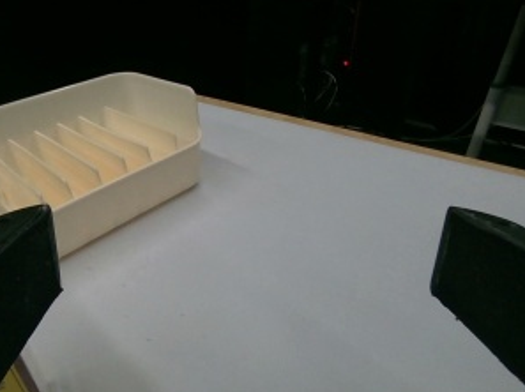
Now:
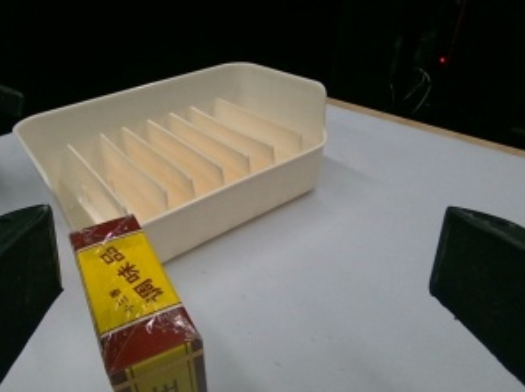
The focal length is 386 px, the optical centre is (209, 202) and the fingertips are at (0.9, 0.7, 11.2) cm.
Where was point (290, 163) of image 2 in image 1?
[165, 161]
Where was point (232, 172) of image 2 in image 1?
[109, 174]
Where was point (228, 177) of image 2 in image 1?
[105, 179]
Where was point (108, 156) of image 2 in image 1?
out of view
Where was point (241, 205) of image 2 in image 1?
[121, 204]
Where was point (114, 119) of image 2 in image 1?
out of view
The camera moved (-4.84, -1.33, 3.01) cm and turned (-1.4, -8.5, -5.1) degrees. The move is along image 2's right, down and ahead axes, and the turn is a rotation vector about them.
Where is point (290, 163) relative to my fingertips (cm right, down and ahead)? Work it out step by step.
Match in image 1: (165, 161)
Lens distortion: small
With the camera's turn undone = (165, 161) rotated by (1.4, 8.5, 5.1) degrees = (227, 150)
Shift in x = 227 - 290 = -63 px
Pixels from centre = 227 - 209 = 18 px
Depth = (focal length * move right - pixels from centre * move ahead) / shift = (386 * (-4.84) - 18 * 3.01) / (-63) = (-1868.24 - 54.18) / (-63) = -1922.42 / (-63) = 30.5 cm
Right of the camera = (x - centre x) * depth / focal length = (290 - 209) * 30.5 / 386 = 6.4 cm
Down from the camera = (y - centre y) * depth / focal length = (163 - 202) * 30.5 / 386 = -3.1 cm
Offset = (right, down, depth) - fingertips = (6.4, -3.1, 30.5) - (0.9, 0.7, 11.2) = (5.5, -3.8, 19.3) cm
Would closing now pinch that exact spot? no
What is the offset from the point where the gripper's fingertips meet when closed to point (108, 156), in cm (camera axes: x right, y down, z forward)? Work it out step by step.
Match in image 1: out of view, so can't triangulate
Estimated depth ~ 34.3 cm
Right of the camera = (x - centre x) * depth / focal length = (108 - 209) * 34.3 / 386 = -9.0 cm
Down from the camera = (y - centre y) * depth / focal length = (156 - 202) * 34.3 / 386 = -4.1 cm
Offset = (right, down, depth) - fingertips = (-9.0, -4.1, 34.3) - (0.9, 0.7, 11.2) = (-9.9, -4.8, 23.1) cm
Would closing now pinch that exact spot? no
